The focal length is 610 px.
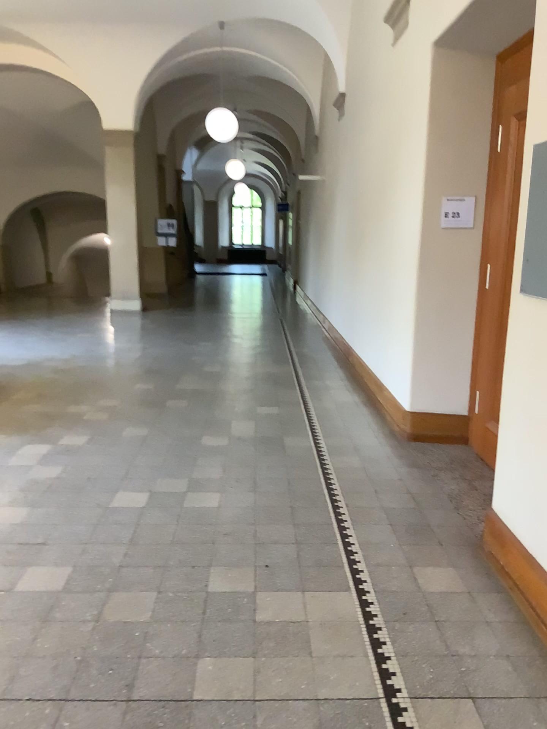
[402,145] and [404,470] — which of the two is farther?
[402,145]

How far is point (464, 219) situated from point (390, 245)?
71cm

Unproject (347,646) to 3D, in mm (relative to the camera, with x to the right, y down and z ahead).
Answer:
(269, 1036, 2162)

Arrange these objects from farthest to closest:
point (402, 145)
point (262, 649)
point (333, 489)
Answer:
point (402, 145) → point (333, 489) → point (262, 649)

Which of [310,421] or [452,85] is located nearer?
[452,85]

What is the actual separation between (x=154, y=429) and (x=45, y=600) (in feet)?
6.82

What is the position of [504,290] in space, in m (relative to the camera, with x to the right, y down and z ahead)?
(1.44, -0.41, 3.75)

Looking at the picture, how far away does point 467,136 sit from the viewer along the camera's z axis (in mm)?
4059

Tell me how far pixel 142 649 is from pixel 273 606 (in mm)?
532

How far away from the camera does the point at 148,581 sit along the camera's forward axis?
8.38ft

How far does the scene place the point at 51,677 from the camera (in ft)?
6.57

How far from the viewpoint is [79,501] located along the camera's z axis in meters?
3.29

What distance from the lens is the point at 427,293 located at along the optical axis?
14.0ft

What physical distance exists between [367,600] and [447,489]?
1.27 metres

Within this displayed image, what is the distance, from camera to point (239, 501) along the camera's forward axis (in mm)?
3338

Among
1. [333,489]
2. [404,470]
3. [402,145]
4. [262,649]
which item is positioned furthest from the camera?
[402,145]

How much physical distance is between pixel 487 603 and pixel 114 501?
194 cm

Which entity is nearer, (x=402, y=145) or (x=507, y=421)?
(x=507, y=421)

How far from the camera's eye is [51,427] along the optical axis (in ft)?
14.6

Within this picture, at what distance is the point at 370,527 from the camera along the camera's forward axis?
307 centimetres

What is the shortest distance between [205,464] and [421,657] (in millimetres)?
2003

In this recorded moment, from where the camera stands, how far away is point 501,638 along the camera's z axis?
222cm

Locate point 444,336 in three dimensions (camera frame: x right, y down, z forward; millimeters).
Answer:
(1229, -146, 4324)
